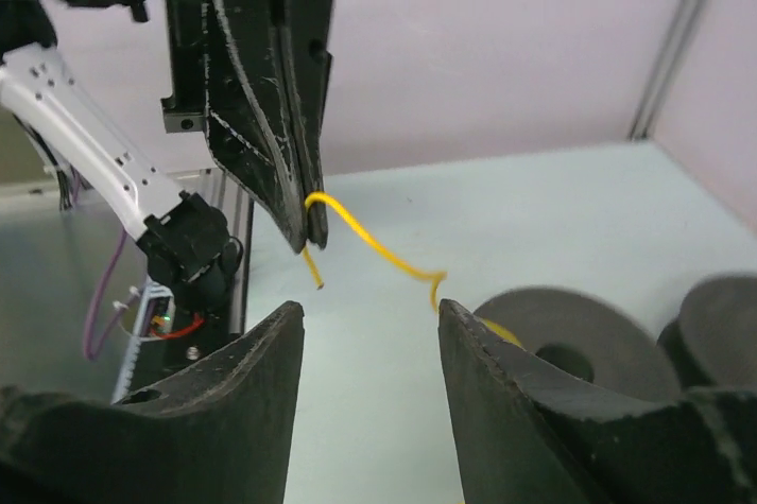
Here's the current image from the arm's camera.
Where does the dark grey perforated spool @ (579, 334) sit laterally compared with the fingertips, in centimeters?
right 20.4 centimeters

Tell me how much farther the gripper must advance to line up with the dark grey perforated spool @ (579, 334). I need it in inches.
5.6 inches

